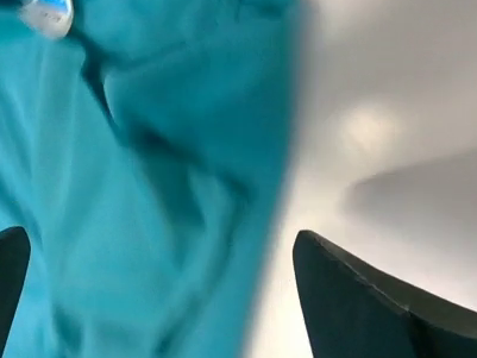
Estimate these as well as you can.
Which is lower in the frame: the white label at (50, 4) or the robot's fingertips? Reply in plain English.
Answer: The robot's fingertips are lower in the frame.
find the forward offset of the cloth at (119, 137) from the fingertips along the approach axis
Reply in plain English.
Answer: Looks like 54 millimetres.
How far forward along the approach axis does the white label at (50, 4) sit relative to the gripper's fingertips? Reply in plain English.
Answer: Roughly 110 millimetres.
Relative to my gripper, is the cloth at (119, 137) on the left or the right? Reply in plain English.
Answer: Left, that's it.
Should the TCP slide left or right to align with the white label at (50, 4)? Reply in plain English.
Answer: I'd say left.
